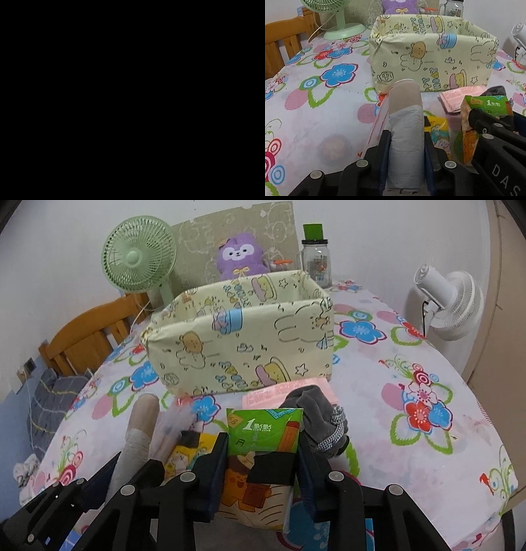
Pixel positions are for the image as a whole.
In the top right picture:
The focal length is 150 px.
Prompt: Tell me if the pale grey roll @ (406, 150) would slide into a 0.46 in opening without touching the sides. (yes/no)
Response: No

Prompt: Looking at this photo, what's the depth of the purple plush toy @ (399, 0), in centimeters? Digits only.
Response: 49.3

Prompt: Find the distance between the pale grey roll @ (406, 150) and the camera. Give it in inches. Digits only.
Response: 3.7

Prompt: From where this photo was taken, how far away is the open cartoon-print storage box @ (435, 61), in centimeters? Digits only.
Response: 20.5

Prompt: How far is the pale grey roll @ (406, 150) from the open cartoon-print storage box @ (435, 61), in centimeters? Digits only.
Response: 14.4

